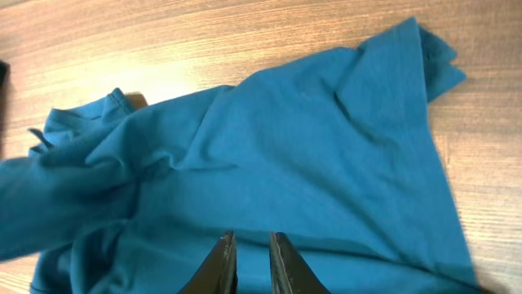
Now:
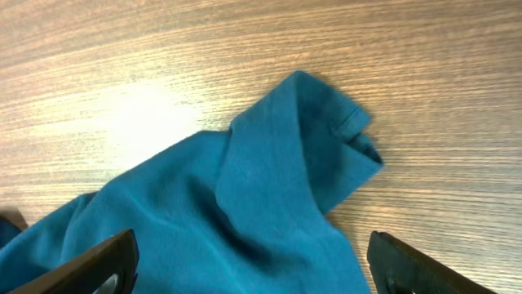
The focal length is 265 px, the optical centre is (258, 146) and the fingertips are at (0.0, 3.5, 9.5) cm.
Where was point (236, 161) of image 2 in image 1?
[368, 64]
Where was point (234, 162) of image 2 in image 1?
[367, 64]
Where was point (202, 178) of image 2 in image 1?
[327, 80]
